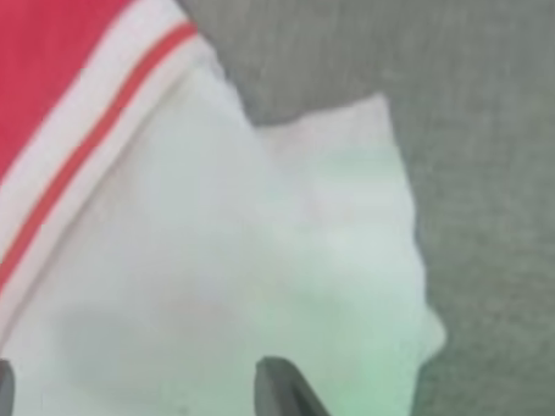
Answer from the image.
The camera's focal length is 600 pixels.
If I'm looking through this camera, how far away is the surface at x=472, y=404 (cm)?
about 15.3cm

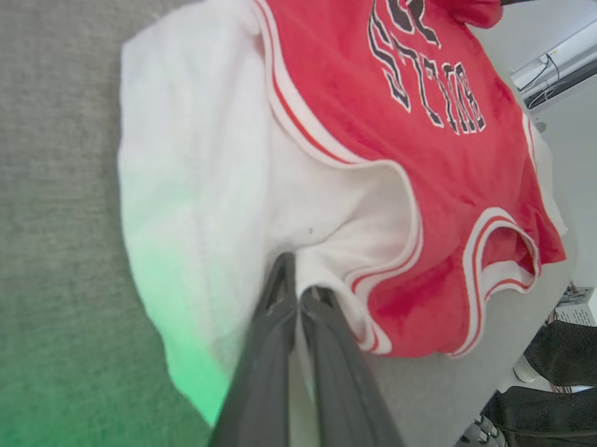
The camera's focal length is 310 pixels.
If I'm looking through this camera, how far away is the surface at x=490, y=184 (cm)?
about 23.7cm

